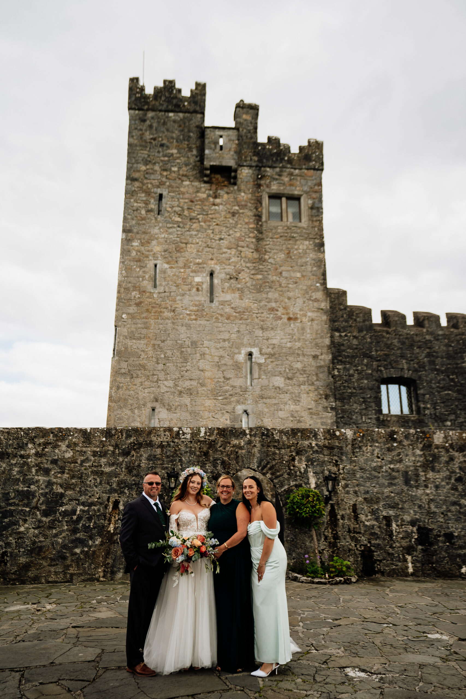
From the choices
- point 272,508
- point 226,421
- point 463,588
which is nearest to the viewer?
point 272,508

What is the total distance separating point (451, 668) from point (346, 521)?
4582 millimetres

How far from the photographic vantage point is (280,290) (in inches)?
599

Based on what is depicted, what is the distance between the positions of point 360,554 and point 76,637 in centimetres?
540

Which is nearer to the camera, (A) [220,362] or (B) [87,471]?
(B) [87,471]

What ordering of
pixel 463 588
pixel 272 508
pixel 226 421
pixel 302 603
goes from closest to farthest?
pixel 272 508
pixel 302 603
pixel 463 588
pixel 226 421

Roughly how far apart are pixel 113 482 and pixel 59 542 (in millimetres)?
1278

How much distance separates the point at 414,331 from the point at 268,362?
217 inches

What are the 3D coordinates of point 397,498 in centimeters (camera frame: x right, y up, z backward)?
(308, -278, -874)

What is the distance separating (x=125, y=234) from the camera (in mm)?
14930

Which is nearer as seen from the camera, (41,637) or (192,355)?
(41,637)

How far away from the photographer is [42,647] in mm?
4480

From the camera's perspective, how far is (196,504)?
180 inches

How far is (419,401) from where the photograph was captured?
15.6m

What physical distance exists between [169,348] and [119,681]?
1095 cm

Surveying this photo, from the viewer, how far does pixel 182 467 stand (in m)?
8.47

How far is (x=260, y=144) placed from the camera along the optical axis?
16250 millimetres

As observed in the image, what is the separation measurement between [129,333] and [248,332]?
3.67 m

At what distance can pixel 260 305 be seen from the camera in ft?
49.2

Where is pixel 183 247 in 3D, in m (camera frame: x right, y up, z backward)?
(-1.61, 3.28, -15.05)

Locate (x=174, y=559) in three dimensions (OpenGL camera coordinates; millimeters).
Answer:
(-511, -1842, -4113)

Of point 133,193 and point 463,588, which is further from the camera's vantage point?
point 133,193

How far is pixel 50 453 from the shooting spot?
8.30m
